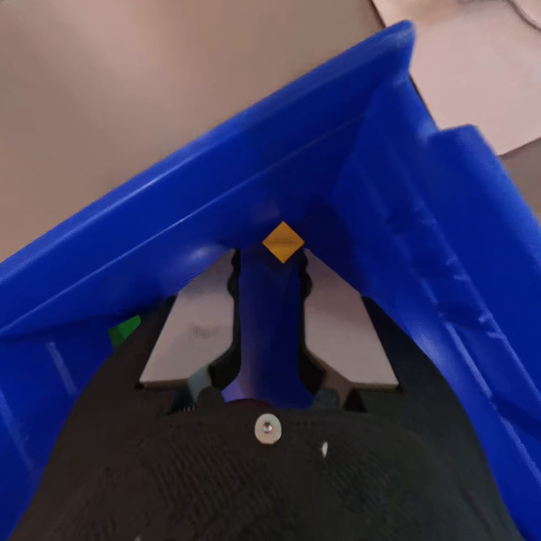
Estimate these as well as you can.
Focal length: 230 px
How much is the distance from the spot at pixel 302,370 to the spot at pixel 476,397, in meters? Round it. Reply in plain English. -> The straight-line distance between the spot at pixel 302,370 and the spot at pixel 476,397 is 0.10 meters.
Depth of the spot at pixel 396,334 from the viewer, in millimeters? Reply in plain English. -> In camera coordinates, the spot at pixel 396,334 has a depth of 77 millimeters.
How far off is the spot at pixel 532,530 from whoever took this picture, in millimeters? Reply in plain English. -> The camera is separated from the spot at pixel 532,530 by 117 millimeters.
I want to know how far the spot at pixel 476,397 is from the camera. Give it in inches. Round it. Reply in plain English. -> The spot at pixel 476,397 has a depth from the camera of 4 inches.
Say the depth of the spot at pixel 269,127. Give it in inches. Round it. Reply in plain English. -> Along the camera's viewing axis, the spot at pixel 269,127 is 3 inches out.
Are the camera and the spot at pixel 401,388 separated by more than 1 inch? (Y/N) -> Y
